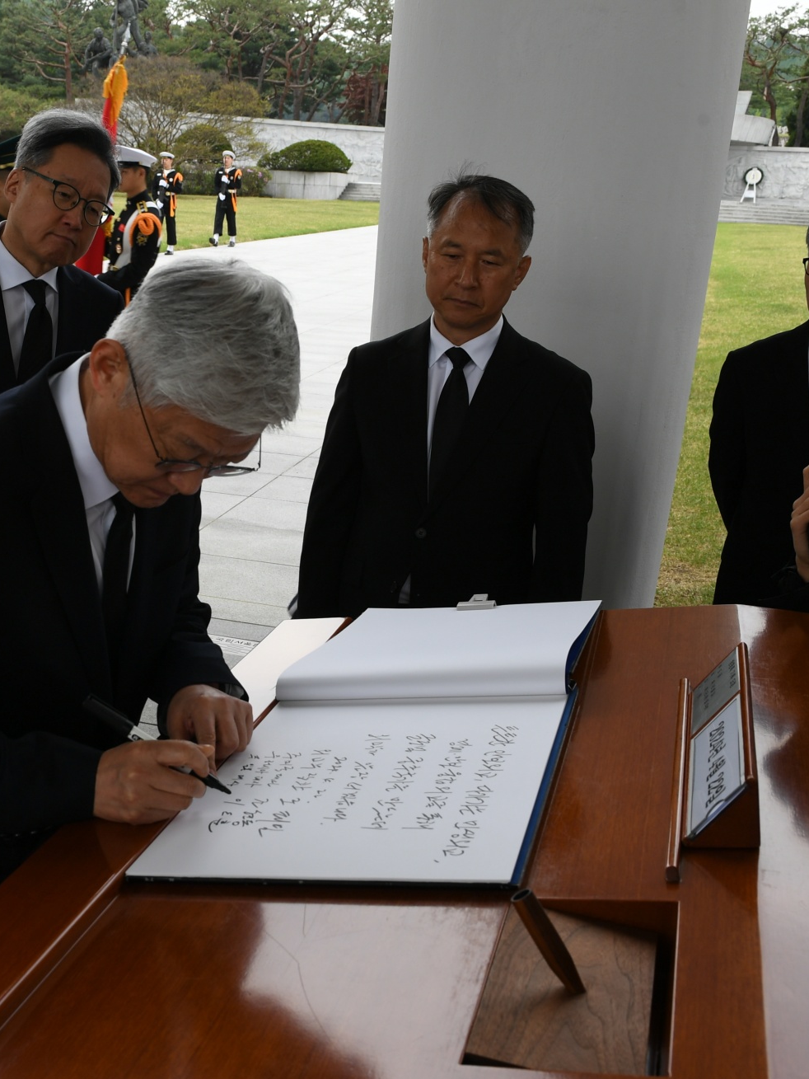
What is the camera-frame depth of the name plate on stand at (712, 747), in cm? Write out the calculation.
Edges: (743, 644), (671, 881)
Real span parallel to the image plane ≈ 25.5 cm
Apparent span = √((743 - 671)² + (881 - 644)²) = 248 px
Focal length ≈ 1250 px
Depth = focal length · real span / apparent span = 1250 · 25.5 / 248 = 128.5 cm
